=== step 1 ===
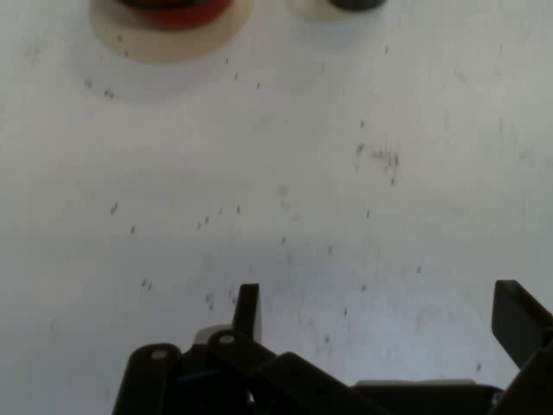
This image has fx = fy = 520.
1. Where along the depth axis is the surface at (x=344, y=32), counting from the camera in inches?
19.1
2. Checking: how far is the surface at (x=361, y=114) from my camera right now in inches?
17.5
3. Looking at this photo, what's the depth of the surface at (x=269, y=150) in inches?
17.2
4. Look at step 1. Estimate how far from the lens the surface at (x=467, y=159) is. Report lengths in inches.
16.5
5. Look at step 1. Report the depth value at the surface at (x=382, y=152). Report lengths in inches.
16.8
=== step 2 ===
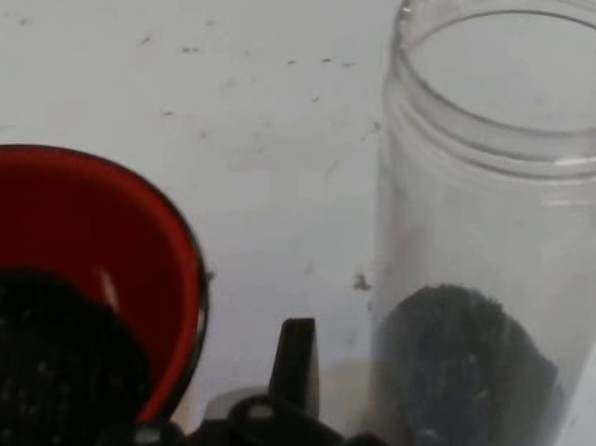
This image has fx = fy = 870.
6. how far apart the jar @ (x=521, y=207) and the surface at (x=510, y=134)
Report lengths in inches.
0.8
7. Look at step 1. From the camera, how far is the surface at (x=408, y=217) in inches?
15.8
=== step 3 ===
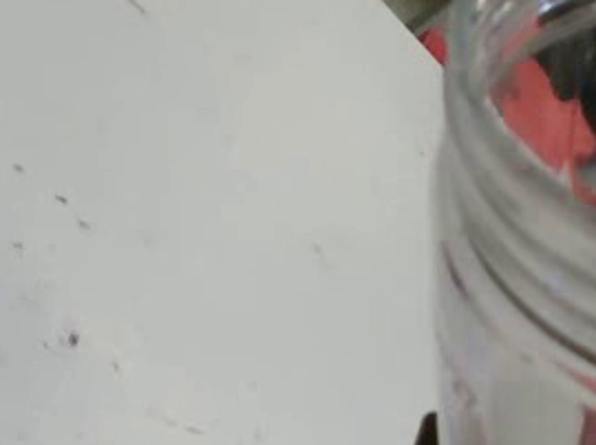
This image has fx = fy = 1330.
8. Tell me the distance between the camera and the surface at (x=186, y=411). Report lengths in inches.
18.0
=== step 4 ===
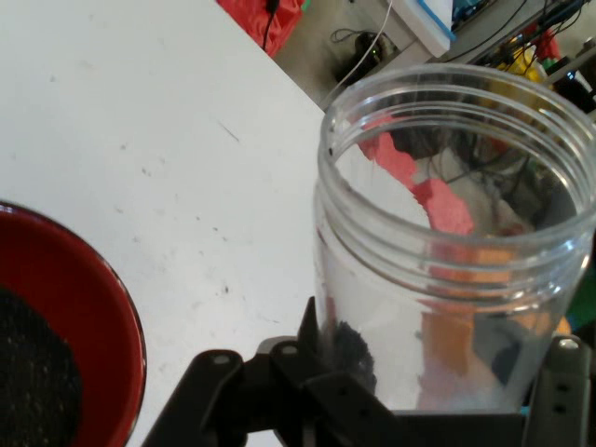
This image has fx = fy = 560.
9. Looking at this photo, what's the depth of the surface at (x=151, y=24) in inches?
21.1
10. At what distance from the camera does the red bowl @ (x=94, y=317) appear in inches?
12.3
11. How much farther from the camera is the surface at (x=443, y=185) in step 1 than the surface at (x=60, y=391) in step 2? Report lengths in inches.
4.2
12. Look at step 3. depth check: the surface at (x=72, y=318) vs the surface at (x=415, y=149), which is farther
surface at (x=415, y=149)
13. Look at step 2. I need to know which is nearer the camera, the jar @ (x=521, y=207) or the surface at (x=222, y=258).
jar @ (x=521, y=207)
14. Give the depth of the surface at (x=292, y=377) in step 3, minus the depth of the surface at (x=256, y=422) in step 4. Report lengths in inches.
14.5
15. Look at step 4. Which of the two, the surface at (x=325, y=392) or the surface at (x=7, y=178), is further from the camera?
surface at (x=7, y=178)
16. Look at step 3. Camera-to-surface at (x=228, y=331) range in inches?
19.2
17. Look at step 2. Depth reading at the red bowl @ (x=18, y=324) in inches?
13.3
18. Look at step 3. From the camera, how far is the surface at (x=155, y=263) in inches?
18.9
